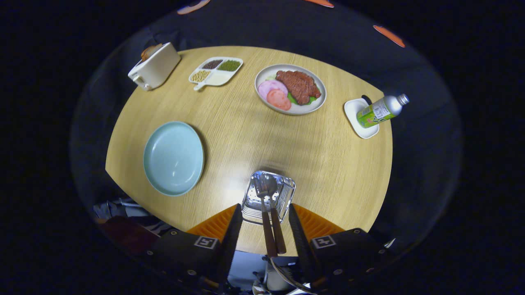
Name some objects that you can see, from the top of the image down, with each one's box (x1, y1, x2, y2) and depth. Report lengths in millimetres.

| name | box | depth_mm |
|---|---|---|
| white divided dish | [188, 57, 243, 91] | 320 |
| white oval plate | [255, 64, 326, 115] | 317 |
| brown meat | [276, 70, 321, 105] | 303 |
| tomato slice | [267, 89, 291, 110] | 312 |
| white divided dish | [344, 98, 379, 139] | 325 |
| light blue plate | [143, 121, 204, 196] | 287 |
| silver metal tray | [242, 170, 296, 225] | 283 |

